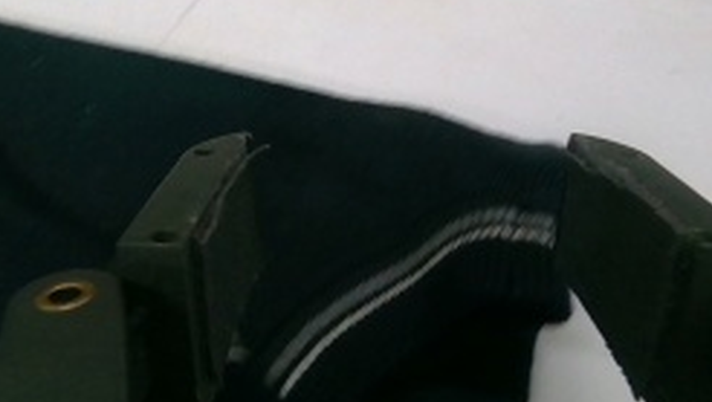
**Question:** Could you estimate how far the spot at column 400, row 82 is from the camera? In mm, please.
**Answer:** 214

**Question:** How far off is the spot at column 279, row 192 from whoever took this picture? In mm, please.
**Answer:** 183

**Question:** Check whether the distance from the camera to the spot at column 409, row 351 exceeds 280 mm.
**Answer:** no

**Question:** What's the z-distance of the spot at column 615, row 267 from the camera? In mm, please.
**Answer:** 88

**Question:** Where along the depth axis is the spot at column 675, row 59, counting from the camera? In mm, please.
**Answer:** 219

